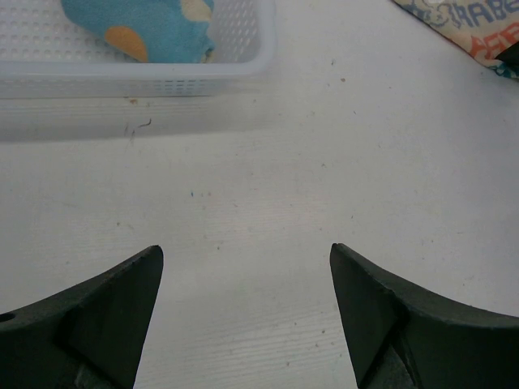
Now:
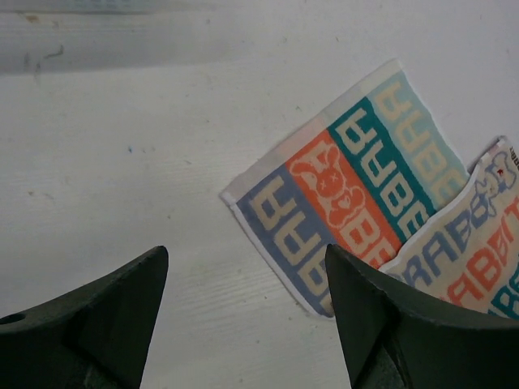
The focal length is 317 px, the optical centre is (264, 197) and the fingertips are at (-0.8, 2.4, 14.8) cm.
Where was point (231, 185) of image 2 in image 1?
[268, 224]
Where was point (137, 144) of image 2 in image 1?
[197, 190]
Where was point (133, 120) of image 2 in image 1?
[196, 172]
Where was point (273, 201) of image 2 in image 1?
[303, 239]
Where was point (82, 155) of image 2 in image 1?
[157, 196]
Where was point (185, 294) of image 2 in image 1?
[227, 315]
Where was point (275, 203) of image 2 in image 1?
[304, 240]
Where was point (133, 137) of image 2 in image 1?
[195, 184]
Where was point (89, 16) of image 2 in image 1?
[170, 99]
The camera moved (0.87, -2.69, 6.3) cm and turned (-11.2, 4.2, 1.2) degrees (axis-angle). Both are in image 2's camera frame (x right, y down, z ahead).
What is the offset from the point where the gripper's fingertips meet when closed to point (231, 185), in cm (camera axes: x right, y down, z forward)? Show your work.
In image 1: (268, 224)
Lens distortion: small
Corrected for the turn = (268, 224) rotated by (11.2, -4.2, -1.2) degrees = (245, 162)
Shift in y = 162 - 185 = -23 px
Pixels from centre = 162 - 197 = -35 px
Depth = (focal length * move down - pixels from centre * move ahead) / shift = (317 * (-2.69) - (-35) * 6.3) / (-23) = (-852.73 - (-220.5)) / (-23) = -632.23 / (-23) = 27.5 cm
Right of the camera = (x - centre x) * depth / focal length = (231 - 264) * 27.5 / 317 = -2.9 cm
Down from the camera = (y - centre y) * depth / focal length = (185 - 197) * 27.5 / 317 = -1.0 cm
From the fingertips = (right, down, depth) - fingertips = (-2.9, -1.0, 27.5) - (-0.8, 2.4, 14.8) = (-2.1, -3.4, 12.7) cm
Would the fingertips close on that exact spot? no
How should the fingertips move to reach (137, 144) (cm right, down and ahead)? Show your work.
In image 1: (197, 190)
Lens distortion: small
Corrected for the turn = (197, 190) rotated by (11.2, -4.2, -1.2) degrees = (170, 128)
Shift in x = 170 - 137 = 33 px
Pixels from centre = 170 - 264 = -94 px
Depth = (focal length * move right - pixels from centre * move ahead) / shift = (317 * 0.87 - (-94) * 6.3) / 33 = (275.79 - (-592.2)) / 33 = 867.99 / 33 = 26.3 cm
Right of the camera = (x - centre x) * depth / focal length = (137 - 264) * 26.3 / 317 = -10.5 cm
Down from the camera = (y - centre y) * depth / focal length = (144 - 197) * 26.3 / 317 = -4.4 cm
From the fingertips = (right, down, depth) - fingertips = (-10.5, -4.4, 26.3) - (-0.8, 2.4, 14.8) = (-9.7, -6.8, 11.5) cm
Would the fingertips close on that exact spot? no
